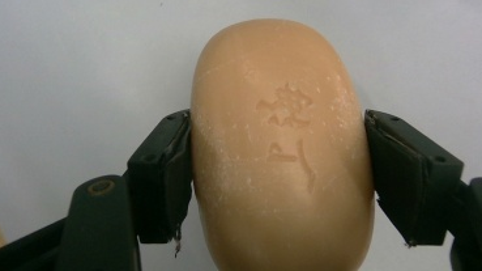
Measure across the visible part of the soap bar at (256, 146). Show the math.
True size ≈ 5.2 cm
Edges: (192, 148), (366, 143)
Apparent size = √((366 − 192)² + (148 − 143)²) = 174 px
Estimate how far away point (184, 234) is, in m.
0.151
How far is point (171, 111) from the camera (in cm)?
16.4
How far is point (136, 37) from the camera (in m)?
0.171
